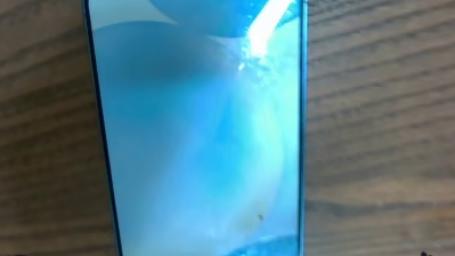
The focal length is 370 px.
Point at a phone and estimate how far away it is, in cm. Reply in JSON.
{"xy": [197, 28], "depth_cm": 12.5}
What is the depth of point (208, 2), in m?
0.123
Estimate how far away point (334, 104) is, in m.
0.145
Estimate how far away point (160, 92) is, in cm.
13.1
